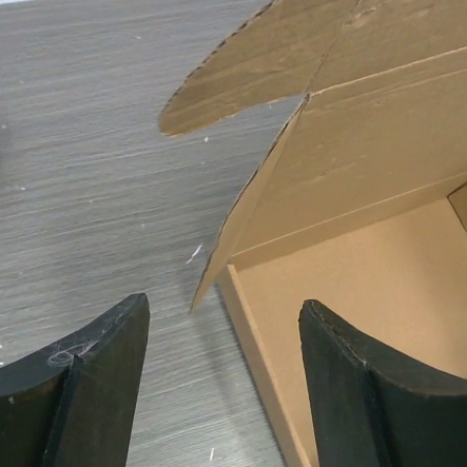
From the fingertips, how far forward (along the gripper axis) is the cardboard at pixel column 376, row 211?
Answer:
The cardboard: 182mm.
how much left or right till im lined up with the cardboard
Answer:
136mm right to line up with the cardboard.
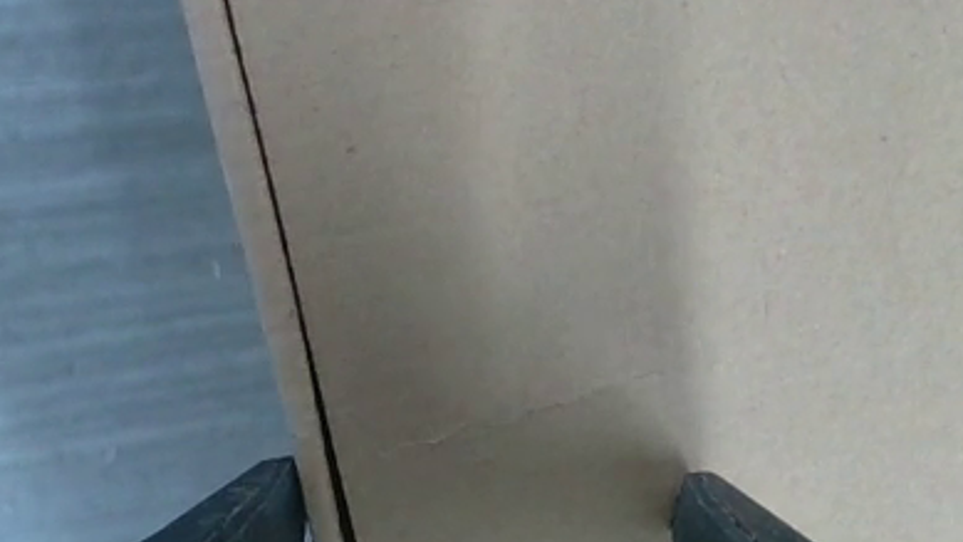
From the fingertips, how far forward (along the gripper axis) is the cardboard at pixel column 795, row 132?
Answer:
The cardboard at pixel column 795, row 132: 37mm.
how much left or right till im lined up with the cardboard at pixel column 795, row 132
Answer:
47mm right to line up with the cardboard at pixel column 795, row 132.
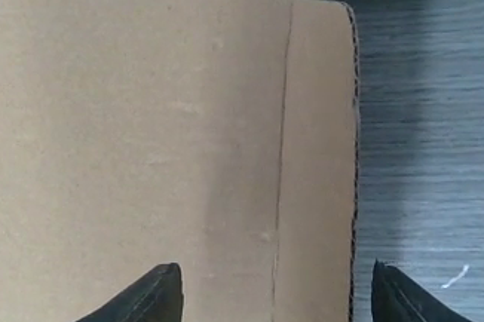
From the fingertips, how far forward (along the gripper axis) is the cardboard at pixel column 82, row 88?
Answer:
The cardboard: 82mm.
how much left or right till im lined up with the cardboard
Answer:
68mm left to line up with the cardboard.
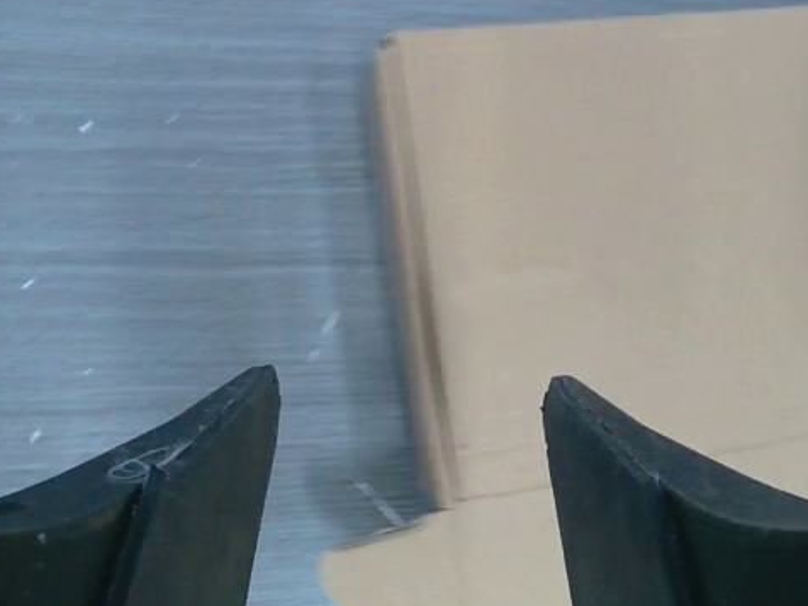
From the fingertips, how far forward (along the gripper axis) is the cardboard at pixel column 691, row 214?
Answer:
The cardboard: 116mm.
how much left or right till im lined up with the cardboard
Answer:
114mm right to line up with the cardboard.
